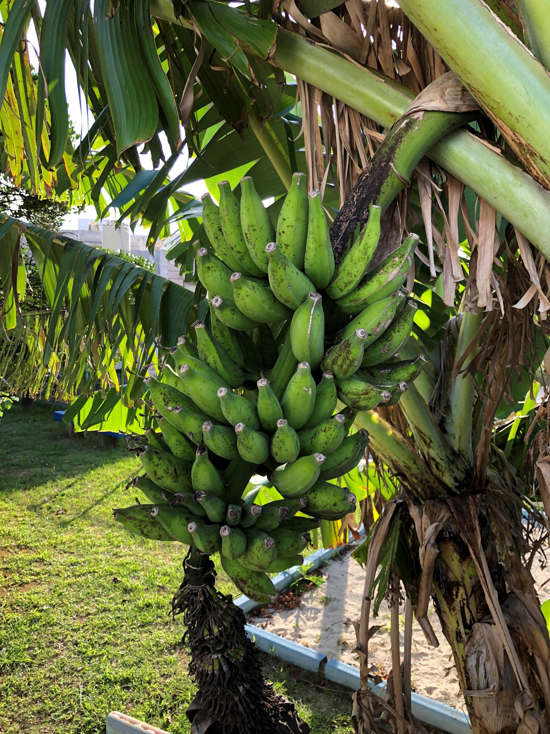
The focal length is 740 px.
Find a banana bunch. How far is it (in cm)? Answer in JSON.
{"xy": [270, 385], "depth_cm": 104.1}
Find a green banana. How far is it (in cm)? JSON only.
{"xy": [318, 244], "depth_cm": 99.7}
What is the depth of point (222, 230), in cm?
110.5
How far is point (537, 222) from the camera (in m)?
1.06
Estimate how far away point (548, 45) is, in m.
1.04
